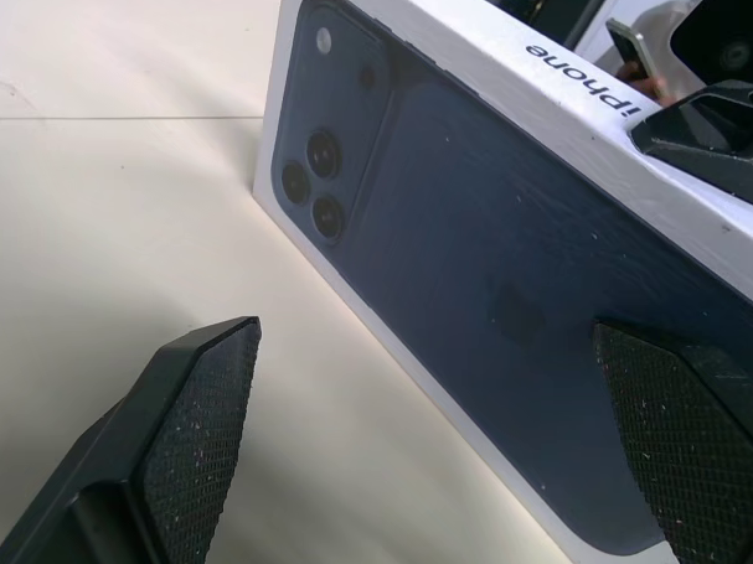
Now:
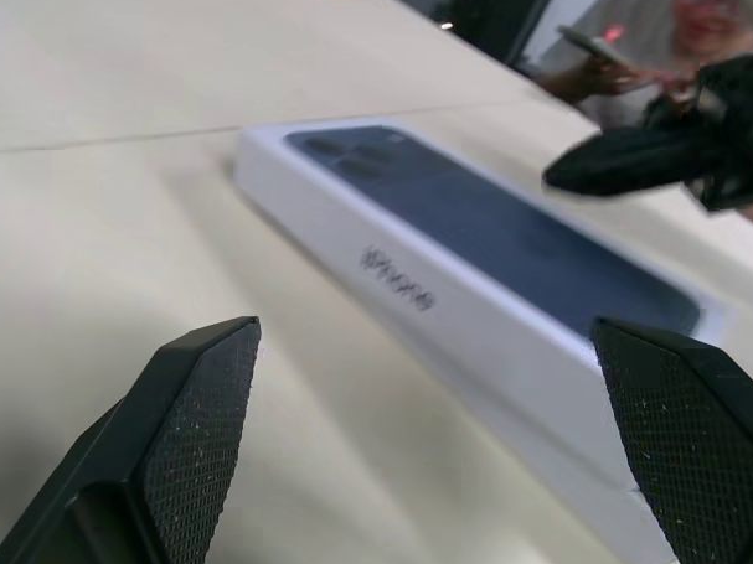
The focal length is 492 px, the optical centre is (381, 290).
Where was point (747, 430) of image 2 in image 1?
on the gripper
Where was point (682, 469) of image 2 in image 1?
on the gripper
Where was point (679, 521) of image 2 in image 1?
on the gripper
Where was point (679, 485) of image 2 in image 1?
on the gripper
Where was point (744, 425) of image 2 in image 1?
on the gripper
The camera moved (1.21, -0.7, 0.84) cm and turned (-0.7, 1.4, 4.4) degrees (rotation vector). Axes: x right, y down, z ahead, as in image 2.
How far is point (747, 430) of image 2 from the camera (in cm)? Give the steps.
In image 1: it moves with the camera, so can't triangulate
Estimated depth ≈ 6.0 cm
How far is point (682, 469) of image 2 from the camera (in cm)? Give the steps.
In image 1: it moves with the camera, so can't triangulate
Estimated depth ≈ 7.1 cm
